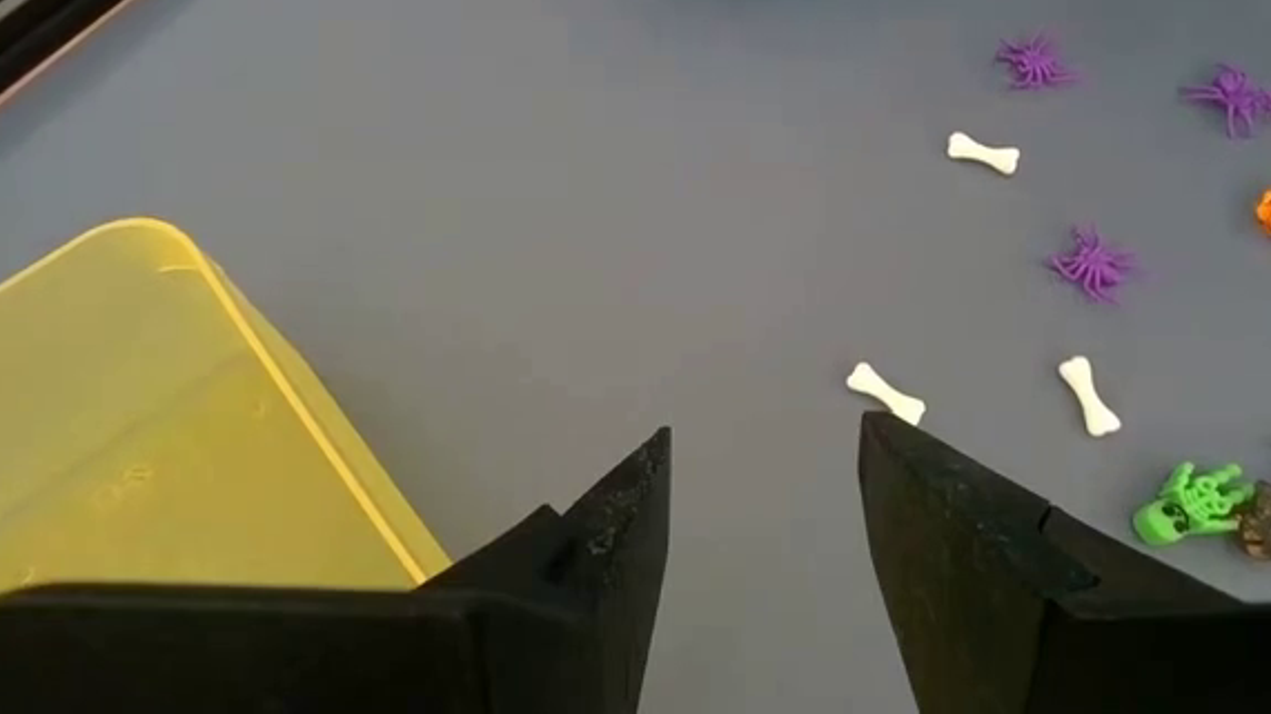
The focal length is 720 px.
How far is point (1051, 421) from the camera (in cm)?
22.5
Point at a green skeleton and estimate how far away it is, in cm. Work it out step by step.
Position in the image: (1191, 510)
Opposite edges: (1184, 463), (1198, 535)
Span in the image = √((1198 − 1184)² + (535 − 463)²) = 73 px
Actual span ≈ 2.1 cm
Depth = focal length × actual span ÷ span in the image = 720 × 2.1 ÷ 73 = 20.7 cm
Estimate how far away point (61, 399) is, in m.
0.194
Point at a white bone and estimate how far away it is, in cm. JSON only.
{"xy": [864, 381], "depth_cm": 22.7}
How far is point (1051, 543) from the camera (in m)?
0.065
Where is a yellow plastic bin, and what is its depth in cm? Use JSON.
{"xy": [172, 465], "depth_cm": 21.5}
